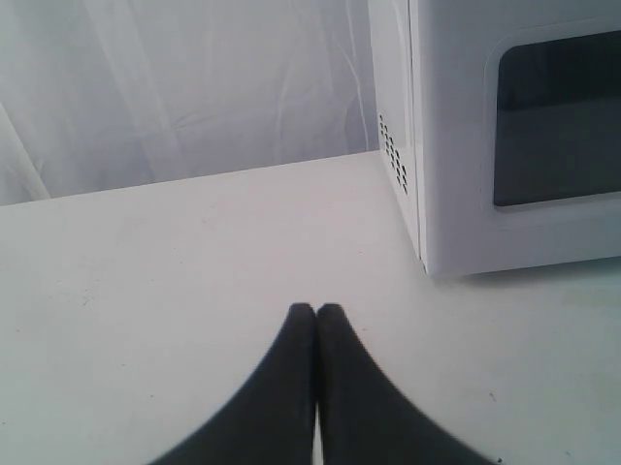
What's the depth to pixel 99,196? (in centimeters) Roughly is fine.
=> 62 centimeters
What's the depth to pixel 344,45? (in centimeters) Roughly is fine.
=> 58 centimeters
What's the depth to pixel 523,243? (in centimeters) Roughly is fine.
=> 34 centimeters
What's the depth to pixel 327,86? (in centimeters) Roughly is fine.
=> 61 centimeters
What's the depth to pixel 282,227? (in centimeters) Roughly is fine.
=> 49 centimeters
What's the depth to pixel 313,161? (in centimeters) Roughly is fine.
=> 61 centimeters
